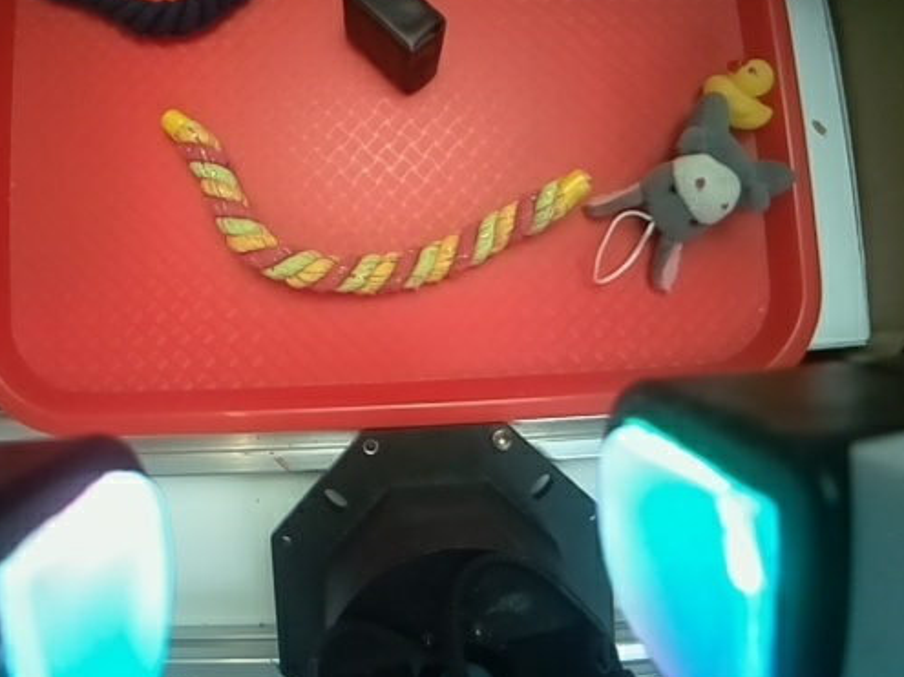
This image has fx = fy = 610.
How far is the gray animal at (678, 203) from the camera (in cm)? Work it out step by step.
Physical size ≈ 9.0 cm
Opposite edges: (595, 281), (740, 147)
Size in pixels = √((740 - 595)² + (281 - 147)²) = 197 px
Depth = focal length × physical size / size in pixels = 610 × 9.0 / 197 = 27.9 cm
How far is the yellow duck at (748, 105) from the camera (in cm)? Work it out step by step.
Physical size ≈ 3.0 cm
Opposite edges: (734, 71), (758, 126)
Size in pixels = √((758 - 734)² + (126 - 71)²) = 60 px
Depth = focal length × physical size / size in pixels = 610 × 3.0 / 60 = 30.5 cm
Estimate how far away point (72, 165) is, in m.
0.297
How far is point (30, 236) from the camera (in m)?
0.294
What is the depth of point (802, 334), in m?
0.280
